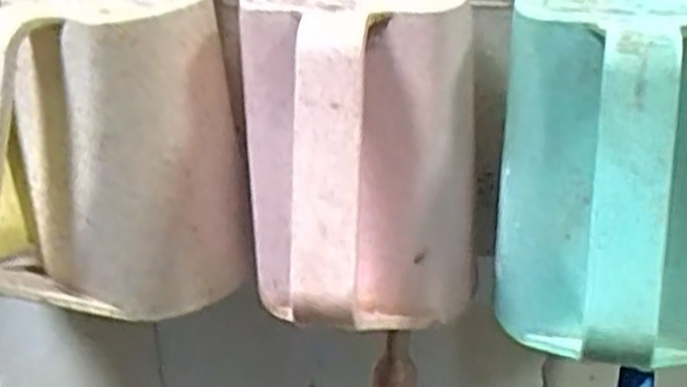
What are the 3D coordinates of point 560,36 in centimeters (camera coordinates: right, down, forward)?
(5.6, -4.0, 22.4)

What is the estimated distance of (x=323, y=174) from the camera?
22.7 cm

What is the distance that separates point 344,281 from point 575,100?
0.077 meters

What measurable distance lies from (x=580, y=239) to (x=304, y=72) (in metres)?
0.087

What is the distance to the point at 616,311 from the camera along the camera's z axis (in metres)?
0.209

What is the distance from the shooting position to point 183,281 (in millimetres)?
286

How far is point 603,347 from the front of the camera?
214 mm

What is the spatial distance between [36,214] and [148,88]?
0.212ft

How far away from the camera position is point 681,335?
0.786 feet

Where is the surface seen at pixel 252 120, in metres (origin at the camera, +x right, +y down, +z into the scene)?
(-0.027, -0.022, 0.266)

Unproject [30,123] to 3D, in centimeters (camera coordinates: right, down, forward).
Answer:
(-9.7, -2.2, 27.9)

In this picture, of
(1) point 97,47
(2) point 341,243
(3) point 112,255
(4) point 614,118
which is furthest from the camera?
(3) point 112,255

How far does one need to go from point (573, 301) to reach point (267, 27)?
11.4cm

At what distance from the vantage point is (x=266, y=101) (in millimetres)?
253

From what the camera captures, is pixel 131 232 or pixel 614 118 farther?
pixel 131 232

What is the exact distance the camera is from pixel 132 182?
0.267 meters

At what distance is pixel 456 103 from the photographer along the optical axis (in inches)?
9.77

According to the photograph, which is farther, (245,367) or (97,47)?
(245,367)

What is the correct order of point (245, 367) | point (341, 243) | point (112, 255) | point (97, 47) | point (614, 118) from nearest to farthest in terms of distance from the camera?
1. point (614, 118)
2. point (341, 243)
3. point (97, 47)
4. point (112, 255)
5. point (245, 367)

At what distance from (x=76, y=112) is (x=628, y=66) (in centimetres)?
15.7

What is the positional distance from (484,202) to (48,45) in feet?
0.502

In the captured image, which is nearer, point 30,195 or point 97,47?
point 97,47

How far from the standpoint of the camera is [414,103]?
0.808ft
